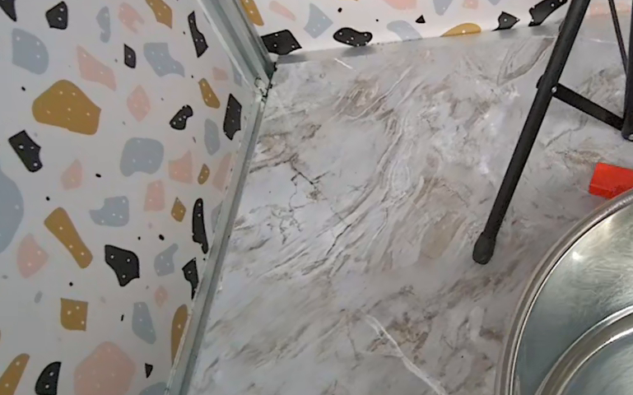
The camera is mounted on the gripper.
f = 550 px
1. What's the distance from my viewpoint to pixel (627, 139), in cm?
49.2
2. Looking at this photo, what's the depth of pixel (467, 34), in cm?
69.2
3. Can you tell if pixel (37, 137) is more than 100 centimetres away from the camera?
No
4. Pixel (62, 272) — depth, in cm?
50.6
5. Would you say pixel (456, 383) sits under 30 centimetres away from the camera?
No
